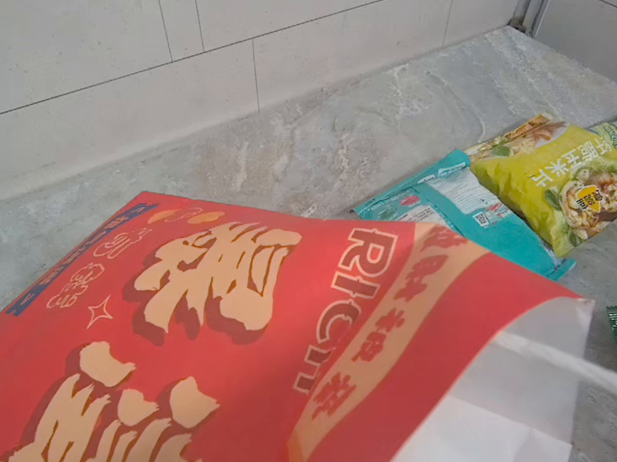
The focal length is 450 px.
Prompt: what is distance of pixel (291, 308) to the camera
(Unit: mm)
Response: 124

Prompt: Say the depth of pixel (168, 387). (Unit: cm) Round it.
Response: 13

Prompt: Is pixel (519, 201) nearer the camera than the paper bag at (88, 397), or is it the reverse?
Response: paper bag at (88, 397)

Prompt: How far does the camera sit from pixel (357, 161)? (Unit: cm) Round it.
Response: 48

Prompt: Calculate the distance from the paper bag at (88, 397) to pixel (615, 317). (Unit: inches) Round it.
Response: 15

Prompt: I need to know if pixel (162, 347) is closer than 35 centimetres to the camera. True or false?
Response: true

